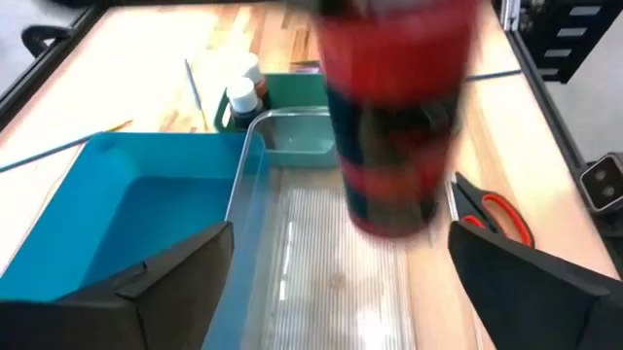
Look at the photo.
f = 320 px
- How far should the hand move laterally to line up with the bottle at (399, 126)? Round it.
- right by 1 cm
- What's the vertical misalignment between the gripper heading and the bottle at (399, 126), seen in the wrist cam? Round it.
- up by 4 cm
